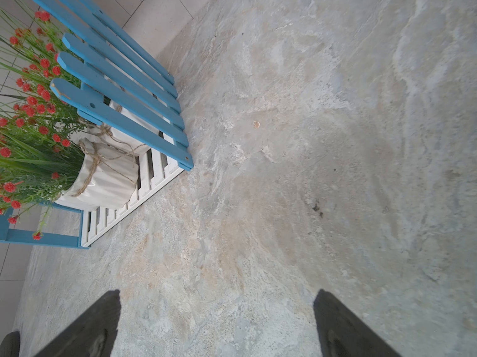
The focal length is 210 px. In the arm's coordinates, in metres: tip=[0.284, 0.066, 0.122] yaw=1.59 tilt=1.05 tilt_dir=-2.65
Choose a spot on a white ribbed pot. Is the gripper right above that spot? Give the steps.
White ribbed pot: pixel (103, 186)
Where the gripper would land: (301, 291)
Offset right in the image ≈ -0.243 m
Offset up in the image ≈ 0.123 m
Image right, in the arm's axes = (cos(yaw), sin(yaw)) = (cos(1.59), sin(1.59)) = (-0.019, 1.000)
Image up, in the arm's axes = (-sin(yaw), cos(yaw)) = (-1.000, -0.019)
Move = offset right · image right + offset up · image up = -0.243 · (-0.019, 1.000) + 0.123 · (-1.000, -0.019) = (-0.118, -0.245) m
New position = tip + move = (0.284, 0.066) + (-0.118, -0.245) = (0.166, -0.179) m
Length of the move = √((-0.118)² + (-0.245)²) = 0.272 m
Lined up (within 0.02 m)? 0.272 ≥ 0.02, so no
